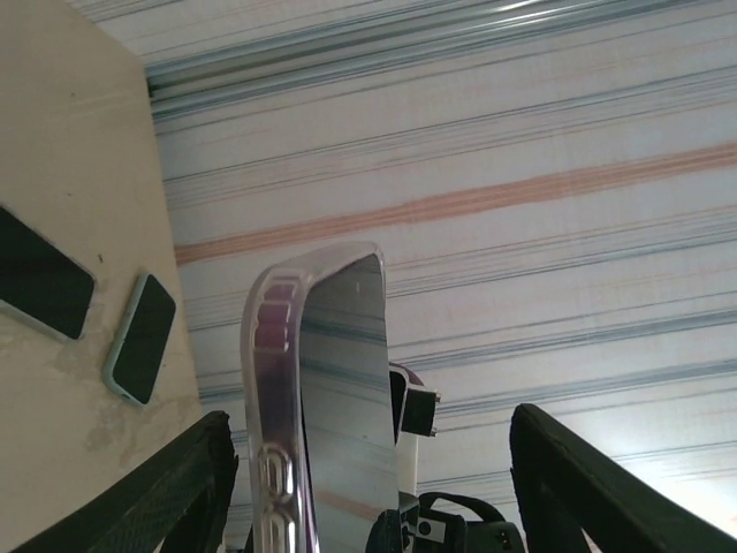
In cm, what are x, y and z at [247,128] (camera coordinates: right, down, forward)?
(-17.9, -22.2, 68.6)

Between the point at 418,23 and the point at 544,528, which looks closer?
the point at 544,528

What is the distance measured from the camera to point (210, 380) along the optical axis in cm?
70.3

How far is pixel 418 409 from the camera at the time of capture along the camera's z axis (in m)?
0.239

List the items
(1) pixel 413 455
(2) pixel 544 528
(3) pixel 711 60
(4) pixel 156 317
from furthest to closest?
1. (3) pixel 711 60
2. (4) pixel 156 317
3. (1) pixel 413 455
4. (2) pixel 544 528

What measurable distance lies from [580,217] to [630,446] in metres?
0.342

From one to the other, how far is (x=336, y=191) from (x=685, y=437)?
622 mm

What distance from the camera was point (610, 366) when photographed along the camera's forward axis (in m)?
0.649

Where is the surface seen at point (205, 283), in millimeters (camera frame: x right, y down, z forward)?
(-247, 16, 700)

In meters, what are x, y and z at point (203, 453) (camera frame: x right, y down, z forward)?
(-0.028, 0.032, 0.079)

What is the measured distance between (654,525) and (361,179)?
2.117 ft

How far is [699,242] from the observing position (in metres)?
0.634

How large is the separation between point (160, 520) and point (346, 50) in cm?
68.9

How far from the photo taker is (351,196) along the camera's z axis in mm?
676

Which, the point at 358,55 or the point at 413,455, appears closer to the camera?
the point at 413,455

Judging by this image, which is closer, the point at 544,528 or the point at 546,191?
the point at 544,528

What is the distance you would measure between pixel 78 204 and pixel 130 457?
27.0 centimetres

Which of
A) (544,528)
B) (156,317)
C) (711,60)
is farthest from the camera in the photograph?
(711,60)

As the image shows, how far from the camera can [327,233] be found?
2.235 feet

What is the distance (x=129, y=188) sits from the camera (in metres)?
0.549

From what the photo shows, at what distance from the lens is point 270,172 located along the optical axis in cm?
68.6

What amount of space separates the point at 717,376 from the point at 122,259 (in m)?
0.811

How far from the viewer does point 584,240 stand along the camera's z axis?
2.128ft
